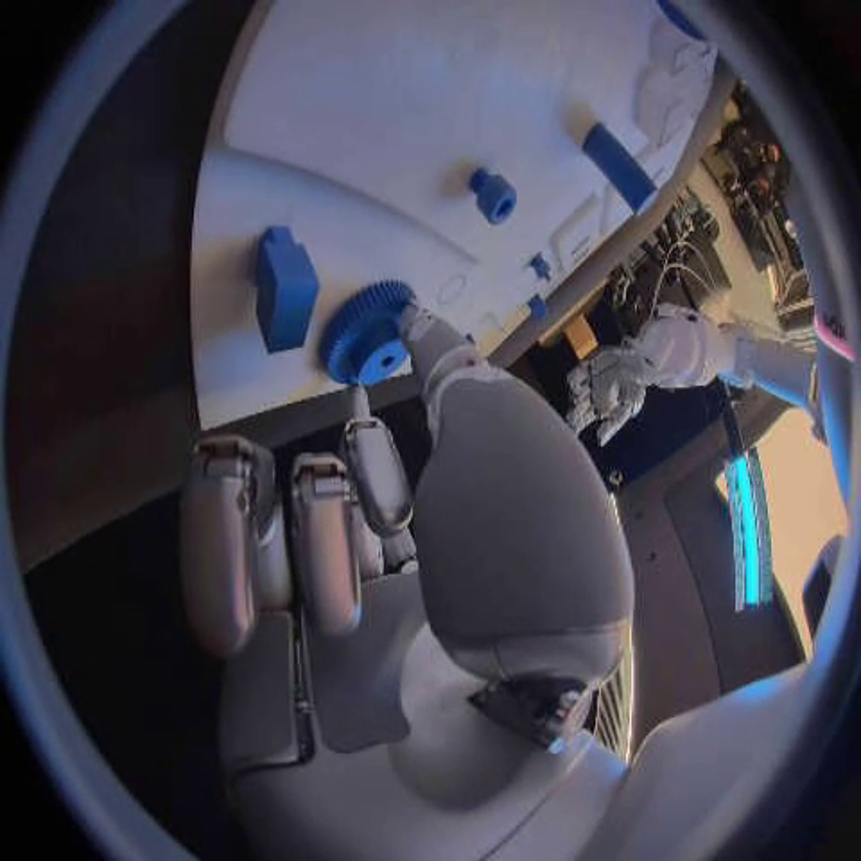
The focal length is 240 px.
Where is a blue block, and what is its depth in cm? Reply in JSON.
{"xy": [286, 277], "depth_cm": 4.9}
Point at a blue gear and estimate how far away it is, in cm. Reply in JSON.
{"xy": [363, 341], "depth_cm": 12.1}
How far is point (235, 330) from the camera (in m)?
0.074
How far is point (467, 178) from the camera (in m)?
0.068
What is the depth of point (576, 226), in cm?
15.2
